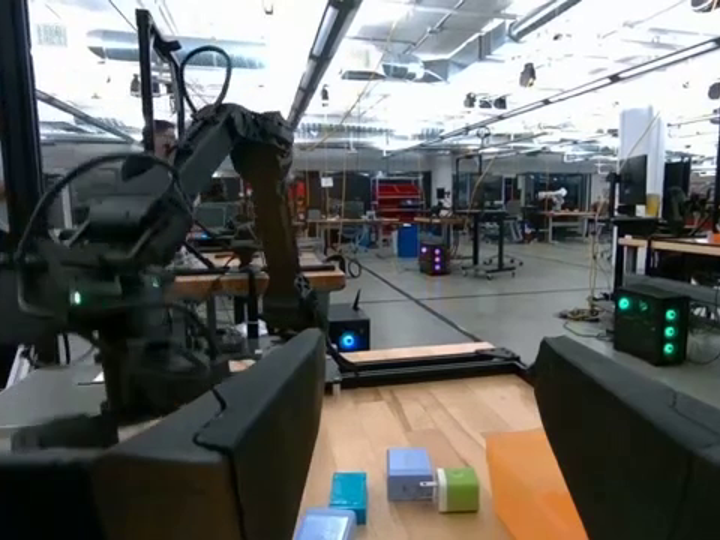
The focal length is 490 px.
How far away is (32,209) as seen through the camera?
69.2 cm

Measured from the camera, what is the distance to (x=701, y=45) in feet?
14.924

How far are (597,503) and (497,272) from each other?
6326mm

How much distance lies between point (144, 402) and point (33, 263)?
13.3 centimetres

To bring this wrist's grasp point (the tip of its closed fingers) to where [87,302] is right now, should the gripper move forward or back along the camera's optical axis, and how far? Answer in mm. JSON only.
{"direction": "forward", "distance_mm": 255}

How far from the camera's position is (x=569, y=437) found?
86 mm

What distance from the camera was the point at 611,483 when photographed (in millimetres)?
74

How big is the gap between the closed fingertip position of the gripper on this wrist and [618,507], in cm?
4.7

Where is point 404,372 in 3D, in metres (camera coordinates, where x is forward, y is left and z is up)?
(0.805, -0.074, -0.170)

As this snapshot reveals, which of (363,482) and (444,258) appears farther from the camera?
(444,258)

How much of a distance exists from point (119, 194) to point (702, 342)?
4272mm

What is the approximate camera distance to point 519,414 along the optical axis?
66.9 centimetres

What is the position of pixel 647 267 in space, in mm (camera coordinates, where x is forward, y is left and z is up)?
(3553, -2176, 17)

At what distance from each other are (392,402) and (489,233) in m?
5.922

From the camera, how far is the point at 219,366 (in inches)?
16.03

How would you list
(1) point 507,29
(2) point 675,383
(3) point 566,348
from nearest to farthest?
(3) point 566,348, (2) point 675,383, (1) point 507,29

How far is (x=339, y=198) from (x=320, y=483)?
5.521 meters

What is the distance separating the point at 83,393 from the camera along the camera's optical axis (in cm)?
64.1

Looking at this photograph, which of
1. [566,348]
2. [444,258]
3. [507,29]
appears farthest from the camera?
[444,258]

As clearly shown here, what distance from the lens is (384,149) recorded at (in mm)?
5856

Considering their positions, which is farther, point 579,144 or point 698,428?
point 579,144

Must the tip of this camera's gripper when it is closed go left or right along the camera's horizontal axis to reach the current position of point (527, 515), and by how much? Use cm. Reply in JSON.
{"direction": "right", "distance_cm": 12.3}

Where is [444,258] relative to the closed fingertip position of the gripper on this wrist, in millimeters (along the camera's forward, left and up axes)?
(6102, -1076, 164)

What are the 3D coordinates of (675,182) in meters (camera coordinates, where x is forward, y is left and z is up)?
(3.425, -2.321, 0.645)

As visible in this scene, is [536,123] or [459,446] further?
[536,123]

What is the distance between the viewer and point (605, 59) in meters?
5.233

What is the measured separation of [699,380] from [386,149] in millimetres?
4059
